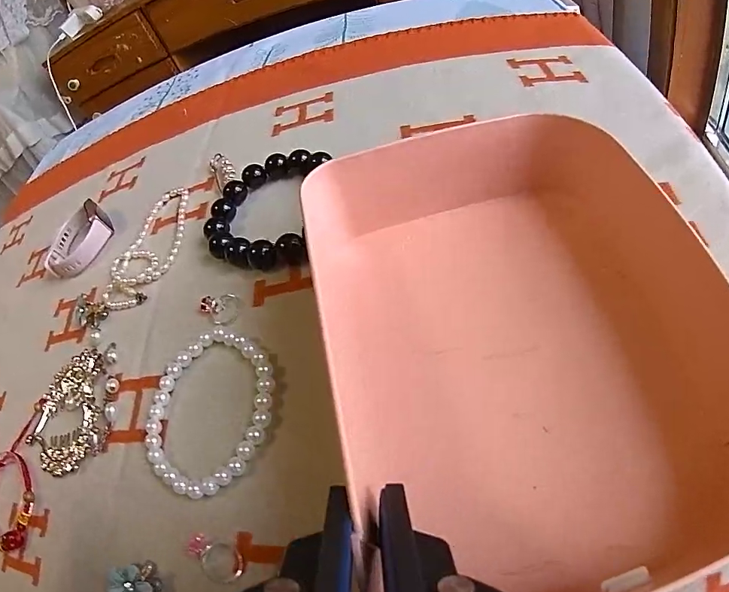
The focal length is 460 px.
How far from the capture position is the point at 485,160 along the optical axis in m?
0.188

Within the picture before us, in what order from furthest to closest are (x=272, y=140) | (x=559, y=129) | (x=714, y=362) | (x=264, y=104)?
(x=264, y=104), (x=272, y=140), (x=559, y=129), (x=714, y=362)

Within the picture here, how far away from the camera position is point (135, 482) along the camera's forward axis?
182mm

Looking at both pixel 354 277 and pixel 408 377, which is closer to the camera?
pixel 408 377

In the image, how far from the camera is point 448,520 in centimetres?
13.4

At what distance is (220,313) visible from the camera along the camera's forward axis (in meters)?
0.225

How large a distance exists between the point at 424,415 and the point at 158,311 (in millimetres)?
164

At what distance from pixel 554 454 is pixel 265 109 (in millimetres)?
321

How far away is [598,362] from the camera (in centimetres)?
15.2

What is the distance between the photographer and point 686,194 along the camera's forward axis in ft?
0.623

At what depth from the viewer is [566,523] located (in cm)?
12.3

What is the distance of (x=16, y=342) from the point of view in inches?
11.14

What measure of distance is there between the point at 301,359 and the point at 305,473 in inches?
1.97

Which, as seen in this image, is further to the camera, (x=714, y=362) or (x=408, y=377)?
(x=408, y=377)

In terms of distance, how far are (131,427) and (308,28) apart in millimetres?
439

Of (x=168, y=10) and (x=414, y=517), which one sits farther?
(x=168, y=10)

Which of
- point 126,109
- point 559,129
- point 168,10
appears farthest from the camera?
point 168,10

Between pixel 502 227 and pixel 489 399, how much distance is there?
80 mm

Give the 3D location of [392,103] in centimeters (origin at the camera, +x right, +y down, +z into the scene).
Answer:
(1.8, -13.2, 29.3)

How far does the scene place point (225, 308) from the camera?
0.225 m

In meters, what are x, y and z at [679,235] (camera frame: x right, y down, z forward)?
(0.106, -0.025, 0.130)

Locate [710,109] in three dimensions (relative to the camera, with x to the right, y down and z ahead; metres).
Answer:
(0.630, -0.384, 0.627)

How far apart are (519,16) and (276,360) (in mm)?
364
